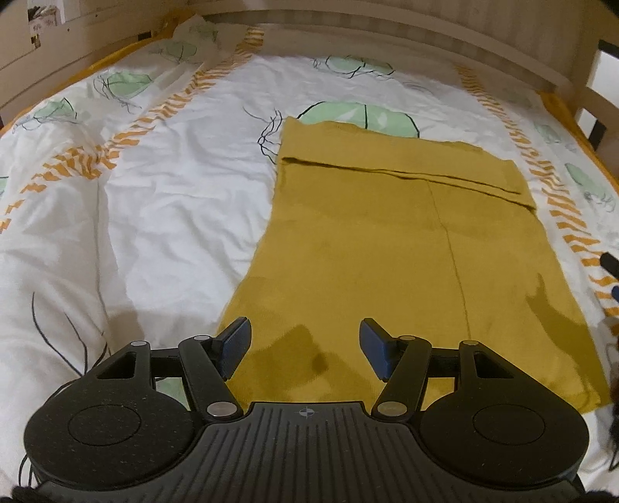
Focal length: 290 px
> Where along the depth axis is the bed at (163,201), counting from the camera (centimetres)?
29.7 centimetres.
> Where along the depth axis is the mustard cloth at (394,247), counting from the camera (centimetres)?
26.3 centimetres.
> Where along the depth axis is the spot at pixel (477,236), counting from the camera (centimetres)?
27.5 centimetres.
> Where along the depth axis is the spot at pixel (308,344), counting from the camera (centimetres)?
19.9 centimetres.
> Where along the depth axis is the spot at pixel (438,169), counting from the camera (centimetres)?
35.9 centimetres.
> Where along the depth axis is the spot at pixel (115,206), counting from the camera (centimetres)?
28.8 centimetres.
